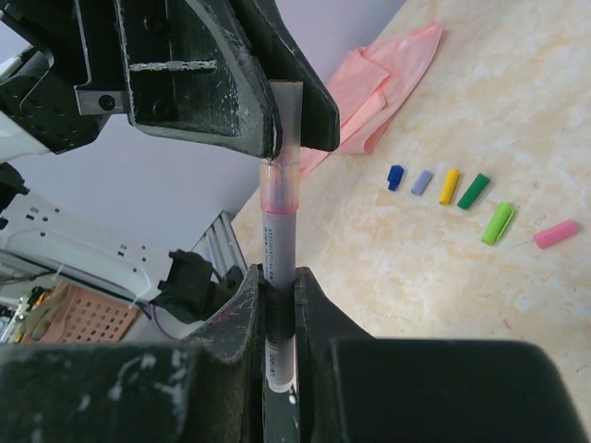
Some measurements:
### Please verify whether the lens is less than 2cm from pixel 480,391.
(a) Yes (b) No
b

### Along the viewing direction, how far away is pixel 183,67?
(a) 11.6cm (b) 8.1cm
a

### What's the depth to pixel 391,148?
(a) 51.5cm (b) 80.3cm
a

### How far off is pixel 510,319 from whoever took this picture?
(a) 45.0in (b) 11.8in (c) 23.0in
b

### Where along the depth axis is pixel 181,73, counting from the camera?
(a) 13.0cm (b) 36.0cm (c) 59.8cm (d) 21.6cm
a

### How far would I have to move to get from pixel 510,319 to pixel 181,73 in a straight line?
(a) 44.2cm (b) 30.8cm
b

